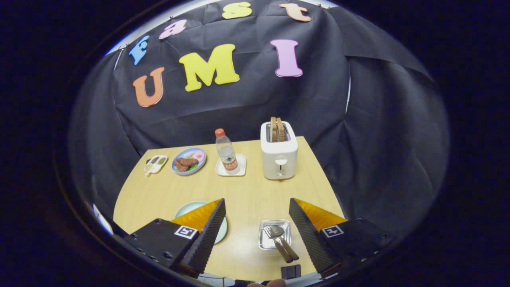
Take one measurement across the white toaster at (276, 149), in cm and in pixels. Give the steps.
True size ≈ 11.2 cm
Endpoints: (262, 151), (297, 148)
Apparent size = √((297 − 262)² + (151 − 148)²) = 35 px
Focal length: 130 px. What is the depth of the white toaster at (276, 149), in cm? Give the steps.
Distance from the camera = focal length × true size / apparent size = 130 × 11.2 / 35 = 41.6 cm
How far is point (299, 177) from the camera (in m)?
0.486
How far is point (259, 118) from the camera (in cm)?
79.3
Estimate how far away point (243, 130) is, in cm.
83.6
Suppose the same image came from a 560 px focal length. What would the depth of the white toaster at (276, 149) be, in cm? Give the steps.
Distance from the camera = focal length × true size / apparent size = 560 × 11.2 / 35 = 179.2 cm
